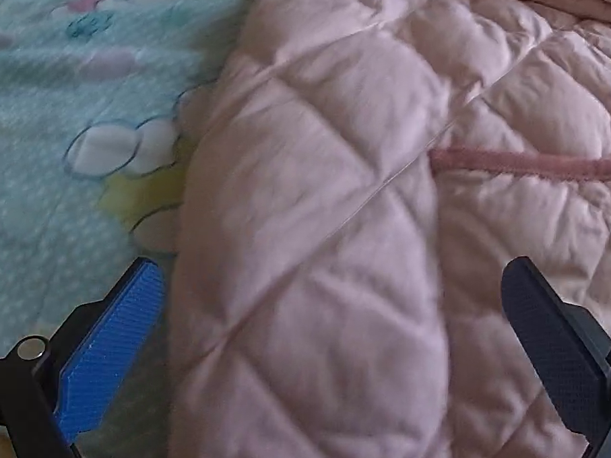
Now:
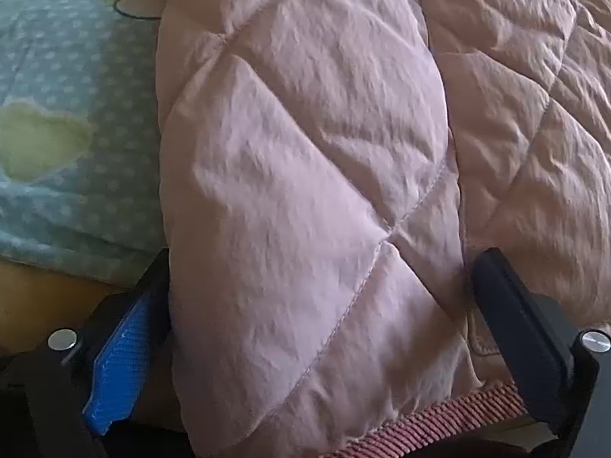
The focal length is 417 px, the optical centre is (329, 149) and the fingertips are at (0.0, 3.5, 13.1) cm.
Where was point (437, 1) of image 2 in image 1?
[455, 257]
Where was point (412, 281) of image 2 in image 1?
out of view
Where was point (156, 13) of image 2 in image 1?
[171, 252]
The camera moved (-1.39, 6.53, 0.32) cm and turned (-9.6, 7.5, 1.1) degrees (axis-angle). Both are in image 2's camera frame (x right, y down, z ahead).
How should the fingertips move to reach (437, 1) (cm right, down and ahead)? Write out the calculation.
In image 1: (455, 257)
Lens distortion: too large to triangulate
Estimated depth ≈ 13.8 cm
Right of the camera ≈ 3.9 cm
Down from the camera ≈ -5.3 cm
From the fingertips = (right, down, depth) − fingertips = (3.9, -5.3, 13.8) − (0.0, 3.5, 13.1) = (3.9, -8.8, 0.7) cm
If I closed now, would that point be between the fingertips? no
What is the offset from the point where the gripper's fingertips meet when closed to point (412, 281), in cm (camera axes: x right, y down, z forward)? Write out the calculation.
In image 1: out of view, so can't triangulate
Estimated depth ≈ 9.6 cm
Right of the camera ≈ 2.0 cm
Down from the camera ≈ 3.2 cm
From the fingertips = (right, down, depth) − fingertips = (2.0, 3.2, 9.6) − (0.0, 3.5, 13.1) = (2.0, -0.3, -3.5) cm
If I closed now, would that point be between the fingertips? maybe
